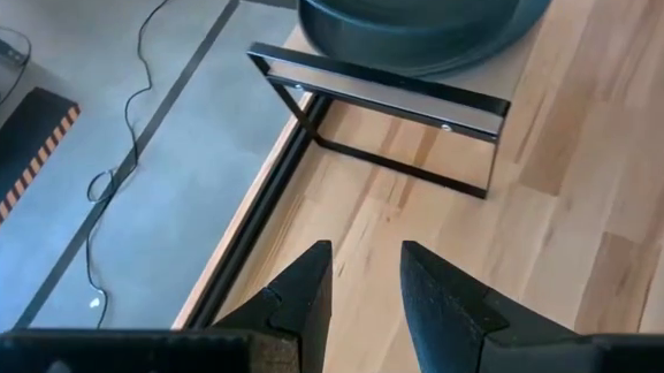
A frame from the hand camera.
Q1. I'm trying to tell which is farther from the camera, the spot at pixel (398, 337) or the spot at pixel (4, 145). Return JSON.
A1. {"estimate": "spot at pixel (4, 145)"}

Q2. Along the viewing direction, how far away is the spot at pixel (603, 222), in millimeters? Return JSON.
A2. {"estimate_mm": 339}

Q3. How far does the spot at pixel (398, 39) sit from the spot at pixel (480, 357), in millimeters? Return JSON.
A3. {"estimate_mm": 250}

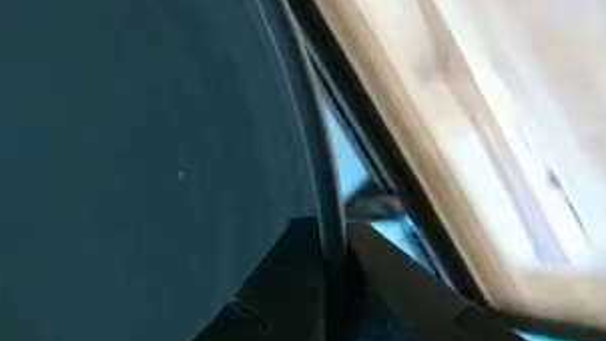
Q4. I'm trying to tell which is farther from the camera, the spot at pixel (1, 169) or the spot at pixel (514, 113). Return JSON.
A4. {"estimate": "spot at pixel (514, 113)"}

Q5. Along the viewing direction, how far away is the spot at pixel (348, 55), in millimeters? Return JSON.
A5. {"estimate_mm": 443}

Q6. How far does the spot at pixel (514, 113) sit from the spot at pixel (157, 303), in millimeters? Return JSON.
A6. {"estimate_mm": 282}

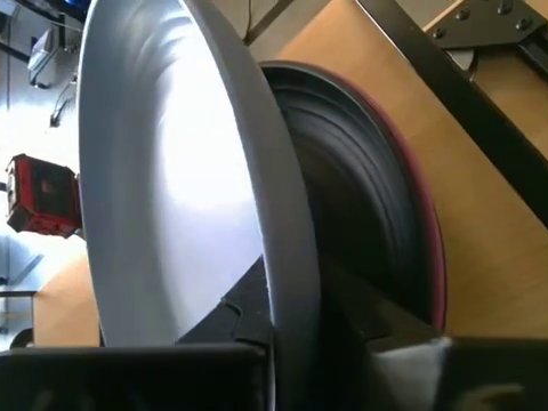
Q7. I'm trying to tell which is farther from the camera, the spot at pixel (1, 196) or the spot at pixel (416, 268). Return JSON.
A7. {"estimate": "spot at pixel (1, 196)"}

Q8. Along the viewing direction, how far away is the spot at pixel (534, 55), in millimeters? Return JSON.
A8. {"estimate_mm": 275}

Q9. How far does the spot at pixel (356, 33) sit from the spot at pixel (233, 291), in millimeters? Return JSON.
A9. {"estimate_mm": 178}

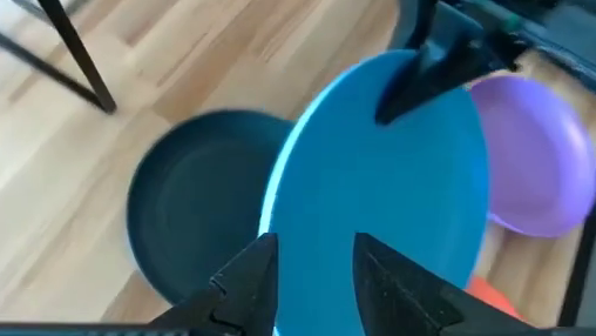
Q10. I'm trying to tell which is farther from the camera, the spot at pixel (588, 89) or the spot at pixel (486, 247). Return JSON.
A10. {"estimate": "spot at pixel (588, 89)"}

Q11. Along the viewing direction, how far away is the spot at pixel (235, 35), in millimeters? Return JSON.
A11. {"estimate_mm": 423}

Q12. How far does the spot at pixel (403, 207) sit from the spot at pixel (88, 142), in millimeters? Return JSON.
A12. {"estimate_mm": 283}

